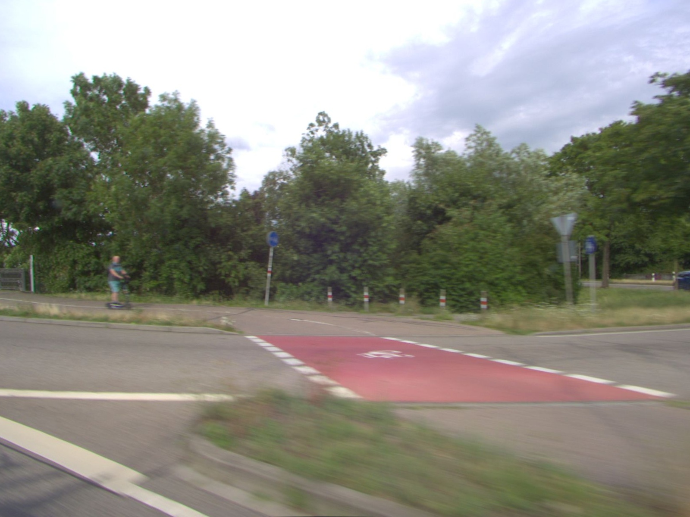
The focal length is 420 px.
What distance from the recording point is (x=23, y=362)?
260 inches

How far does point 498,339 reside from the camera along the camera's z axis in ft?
34.7

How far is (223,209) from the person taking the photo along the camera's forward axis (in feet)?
59.5

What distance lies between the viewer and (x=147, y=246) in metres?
17.4

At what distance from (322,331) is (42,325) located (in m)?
7.68

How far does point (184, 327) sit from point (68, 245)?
10980 mm

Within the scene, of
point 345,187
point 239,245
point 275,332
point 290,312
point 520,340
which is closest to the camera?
point 520,340

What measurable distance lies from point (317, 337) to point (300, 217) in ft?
24.2

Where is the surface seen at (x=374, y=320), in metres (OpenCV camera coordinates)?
(0.93, 1.87, 13.38)

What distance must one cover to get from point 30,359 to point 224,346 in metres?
3.31

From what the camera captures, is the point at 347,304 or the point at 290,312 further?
the point at 347,304

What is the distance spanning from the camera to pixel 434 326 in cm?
1233

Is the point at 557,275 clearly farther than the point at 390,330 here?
Yes

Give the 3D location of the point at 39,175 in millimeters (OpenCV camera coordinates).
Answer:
(-12158, -3179, 16225)

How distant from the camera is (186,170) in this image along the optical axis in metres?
17.0

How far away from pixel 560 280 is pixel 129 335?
67.4 ft

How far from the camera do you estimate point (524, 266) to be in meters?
19.7

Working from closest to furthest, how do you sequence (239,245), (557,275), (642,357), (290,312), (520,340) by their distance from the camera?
1. (642,357)
2. (520,340)
3. (290,312)
4. (239,245)
5. (557,275)

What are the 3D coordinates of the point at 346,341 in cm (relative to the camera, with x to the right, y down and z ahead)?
(4, 183, 962)

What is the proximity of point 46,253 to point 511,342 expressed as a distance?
66.4 ft

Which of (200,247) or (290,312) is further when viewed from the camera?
(200,247)

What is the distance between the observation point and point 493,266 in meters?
17.6

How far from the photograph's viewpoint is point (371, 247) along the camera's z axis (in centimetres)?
1656
